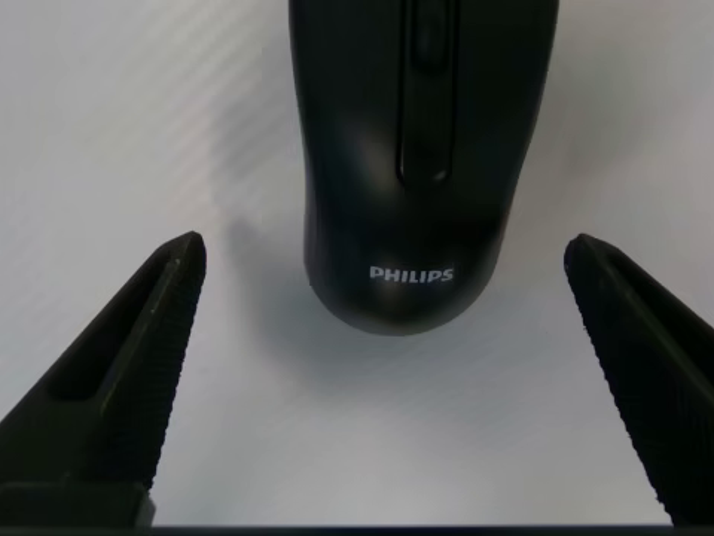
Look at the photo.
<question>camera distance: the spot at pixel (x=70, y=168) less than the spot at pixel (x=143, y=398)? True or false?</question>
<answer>false</answer>
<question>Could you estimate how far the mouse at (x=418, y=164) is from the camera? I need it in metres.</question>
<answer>0.102 m</answer>
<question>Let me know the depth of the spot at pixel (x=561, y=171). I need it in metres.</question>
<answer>0.143 m</answer>
